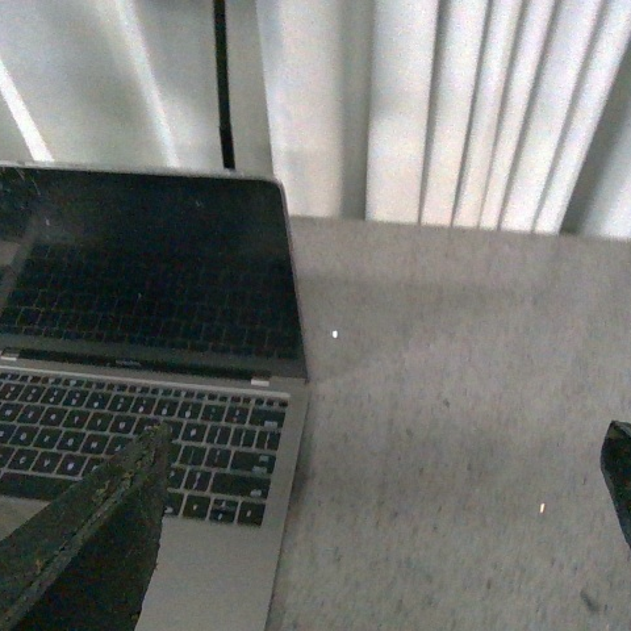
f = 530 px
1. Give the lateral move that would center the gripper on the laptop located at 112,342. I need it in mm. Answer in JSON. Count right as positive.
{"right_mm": -186}
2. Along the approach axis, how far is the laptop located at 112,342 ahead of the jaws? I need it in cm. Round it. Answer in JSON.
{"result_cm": 27}
